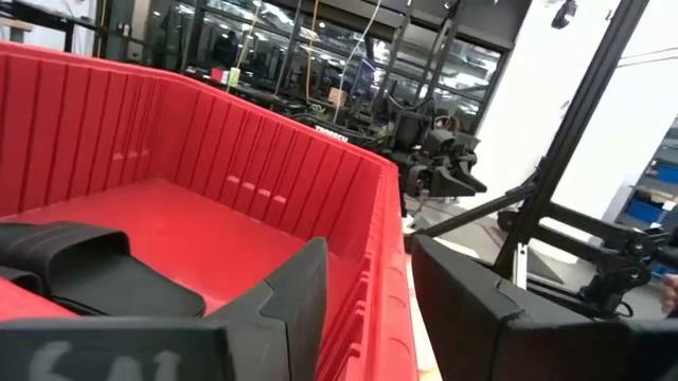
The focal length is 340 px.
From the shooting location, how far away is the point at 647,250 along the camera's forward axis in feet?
2.35

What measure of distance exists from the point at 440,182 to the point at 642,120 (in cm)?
473.1

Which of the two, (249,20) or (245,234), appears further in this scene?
(249,20)

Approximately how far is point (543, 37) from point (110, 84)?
16.970ft

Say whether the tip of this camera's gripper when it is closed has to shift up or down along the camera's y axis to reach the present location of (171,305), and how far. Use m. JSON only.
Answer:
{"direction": "down", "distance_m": 0.094}

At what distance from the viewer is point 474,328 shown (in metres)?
0.07

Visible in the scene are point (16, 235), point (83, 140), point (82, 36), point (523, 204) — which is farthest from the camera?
point (82, 36)

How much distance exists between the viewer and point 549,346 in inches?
1.87

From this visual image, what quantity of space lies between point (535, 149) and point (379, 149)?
4.48 metres

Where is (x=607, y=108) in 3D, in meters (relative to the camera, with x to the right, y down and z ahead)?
(3.197, -1.027, 4.074)

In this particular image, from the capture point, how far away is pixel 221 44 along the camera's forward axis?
4652 millimetres

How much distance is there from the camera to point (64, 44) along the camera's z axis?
11.271 feet

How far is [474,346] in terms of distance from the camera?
68mm

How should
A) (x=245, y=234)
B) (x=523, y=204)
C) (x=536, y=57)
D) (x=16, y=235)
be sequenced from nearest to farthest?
(x=16, y=235), (x=245, y=234), (x=523, y=204), (x=536, y=57)

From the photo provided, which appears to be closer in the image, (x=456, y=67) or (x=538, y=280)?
(x=538, y=280)

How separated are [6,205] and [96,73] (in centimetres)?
19.1

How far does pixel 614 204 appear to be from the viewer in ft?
13.33

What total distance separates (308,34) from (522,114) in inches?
118.16

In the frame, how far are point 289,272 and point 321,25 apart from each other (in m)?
4.87

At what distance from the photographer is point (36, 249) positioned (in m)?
0.31

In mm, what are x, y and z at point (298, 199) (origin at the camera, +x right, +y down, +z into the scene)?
(-80, 11, 640)

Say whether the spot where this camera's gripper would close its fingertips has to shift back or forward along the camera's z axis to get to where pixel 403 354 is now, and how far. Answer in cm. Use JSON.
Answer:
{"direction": "forward", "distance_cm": 2.1}

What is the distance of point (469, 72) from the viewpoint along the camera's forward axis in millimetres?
4740

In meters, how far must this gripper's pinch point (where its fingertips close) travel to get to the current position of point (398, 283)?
0.08

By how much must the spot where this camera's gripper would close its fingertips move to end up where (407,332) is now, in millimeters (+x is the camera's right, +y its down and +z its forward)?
(18, 40, 34)

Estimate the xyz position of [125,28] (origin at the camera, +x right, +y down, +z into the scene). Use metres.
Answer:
(-2.751, -2.114, 4.321)
